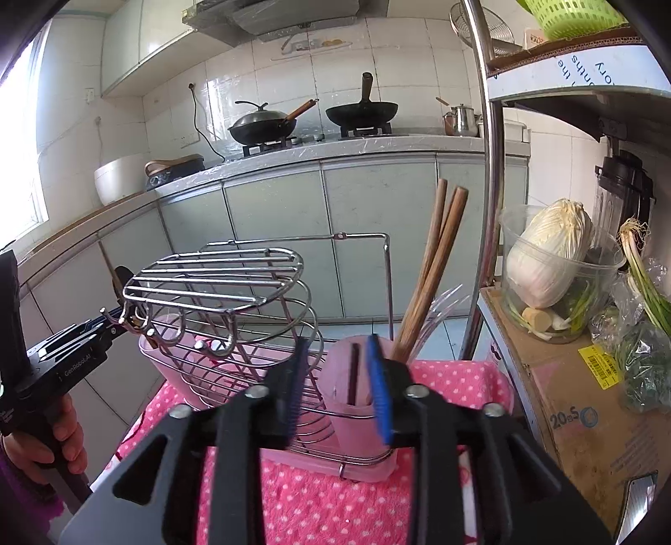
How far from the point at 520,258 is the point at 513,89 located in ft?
0.789

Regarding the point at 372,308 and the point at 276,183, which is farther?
the point at 372,308

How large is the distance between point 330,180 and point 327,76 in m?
0.779

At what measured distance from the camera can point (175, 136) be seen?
1.287 metres

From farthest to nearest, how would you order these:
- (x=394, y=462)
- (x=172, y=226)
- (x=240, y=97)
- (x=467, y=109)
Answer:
(x=240, y=97) > (x=172, y=226) > (x=467, y=109) > (x=394, y=462)

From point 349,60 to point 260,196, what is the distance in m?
0.934

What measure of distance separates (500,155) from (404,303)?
804mm

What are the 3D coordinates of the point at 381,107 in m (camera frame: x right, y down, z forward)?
(0.176, -0.668, 0.850)

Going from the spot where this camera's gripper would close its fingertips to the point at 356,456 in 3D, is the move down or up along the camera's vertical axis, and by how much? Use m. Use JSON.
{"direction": "down", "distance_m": 0.128}

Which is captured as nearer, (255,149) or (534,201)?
(534,201)

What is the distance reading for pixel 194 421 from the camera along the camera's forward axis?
0.206 ft

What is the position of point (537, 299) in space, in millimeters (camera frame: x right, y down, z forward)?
(284, 32, 286)

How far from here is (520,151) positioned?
2.229ft

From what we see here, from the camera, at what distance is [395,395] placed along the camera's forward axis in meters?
0.080

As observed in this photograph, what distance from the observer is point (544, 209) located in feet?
1.045

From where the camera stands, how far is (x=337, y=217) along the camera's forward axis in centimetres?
91.3

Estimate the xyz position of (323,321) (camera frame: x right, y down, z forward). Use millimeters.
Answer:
(-58, 205, 1170)

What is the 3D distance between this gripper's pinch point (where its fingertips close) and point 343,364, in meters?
0.036

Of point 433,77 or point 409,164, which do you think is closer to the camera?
point 409,164

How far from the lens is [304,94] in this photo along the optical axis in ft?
3.751

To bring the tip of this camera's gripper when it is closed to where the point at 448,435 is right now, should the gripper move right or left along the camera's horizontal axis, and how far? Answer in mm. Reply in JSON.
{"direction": "right", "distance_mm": 29}

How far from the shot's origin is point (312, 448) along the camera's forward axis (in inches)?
8.58

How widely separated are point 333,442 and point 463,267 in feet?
3.015

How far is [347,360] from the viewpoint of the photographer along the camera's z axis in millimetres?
159

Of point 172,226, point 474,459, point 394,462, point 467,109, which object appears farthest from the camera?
point 172,226

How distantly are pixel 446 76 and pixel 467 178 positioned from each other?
2.565 ft

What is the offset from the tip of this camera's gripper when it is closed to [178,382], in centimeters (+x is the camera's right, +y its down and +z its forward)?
(-17.2, 7.8, 9.5)
